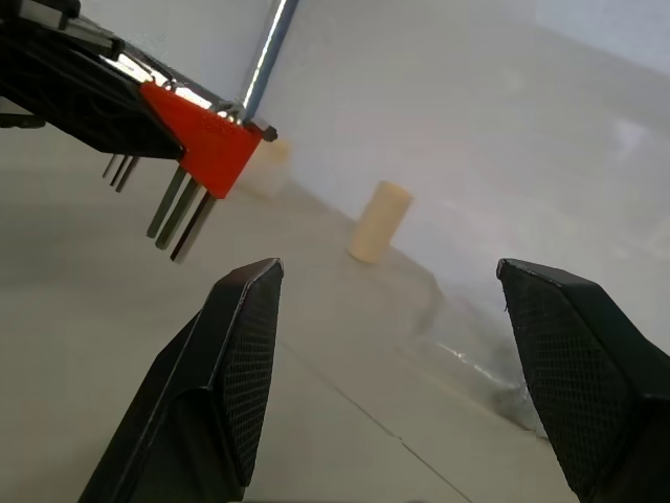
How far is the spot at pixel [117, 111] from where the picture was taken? Approx. 5.9 inches.
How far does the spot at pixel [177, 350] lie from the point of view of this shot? Approx. 2.5 inches.
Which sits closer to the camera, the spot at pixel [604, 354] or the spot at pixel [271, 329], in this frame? The spot at pixel [604, 354].
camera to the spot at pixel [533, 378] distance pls Approx. 3.2 inches.
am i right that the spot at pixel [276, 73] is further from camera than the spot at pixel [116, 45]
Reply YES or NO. YES.
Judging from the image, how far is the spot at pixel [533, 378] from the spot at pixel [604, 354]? Approx. 0.9 inches.
